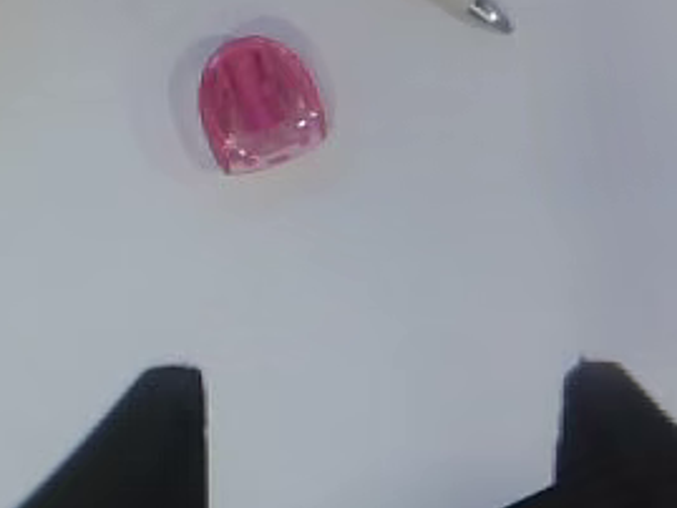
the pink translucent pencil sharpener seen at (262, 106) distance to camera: 38.4 cm
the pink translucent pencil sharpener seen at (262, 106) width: 3.7 cm
